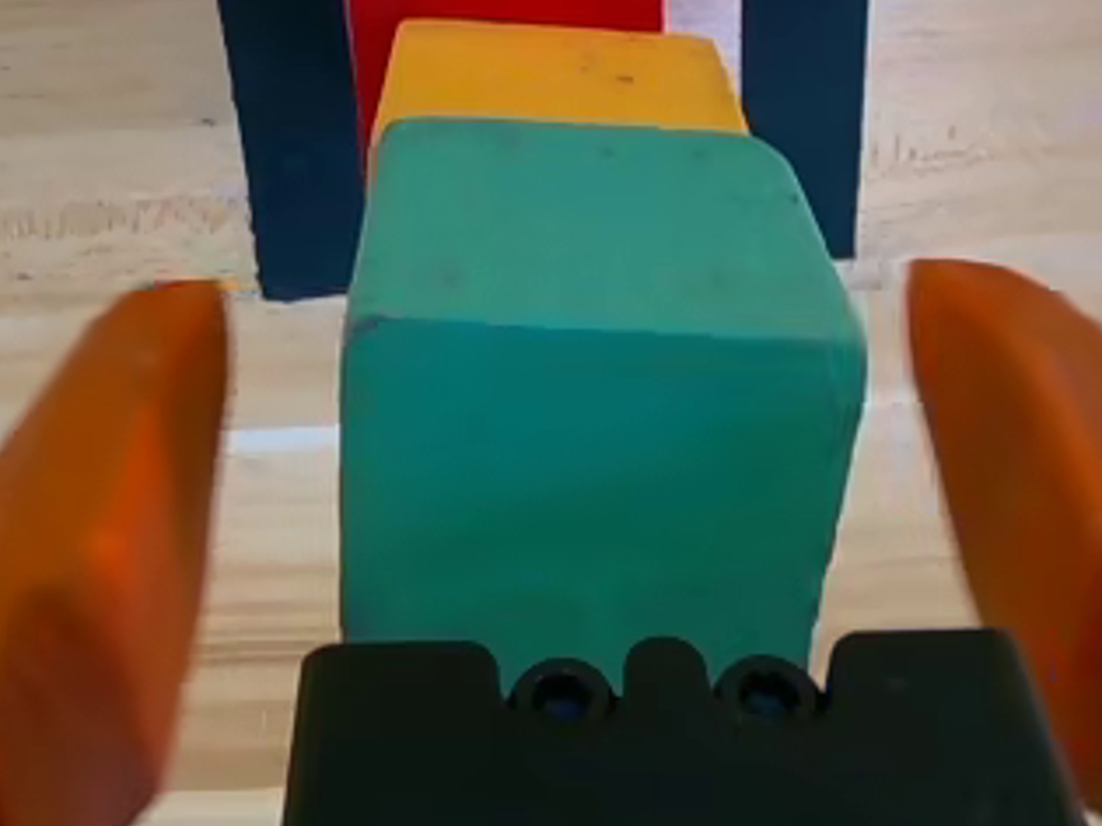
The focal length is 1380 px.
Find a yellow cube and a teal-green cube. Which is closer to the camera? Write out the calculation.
Yellow cube: at (456, 68), depth ≈ 16.2 cm
Teal-green cube: at (603, 341), depth ≈ 10.5 cm
Depths: 10.5 < 16.2
Closer: teal-green cube
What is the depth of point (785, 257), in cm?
11.7
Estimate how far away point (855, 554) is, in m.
0.26
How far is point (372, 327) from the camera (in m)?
0.10
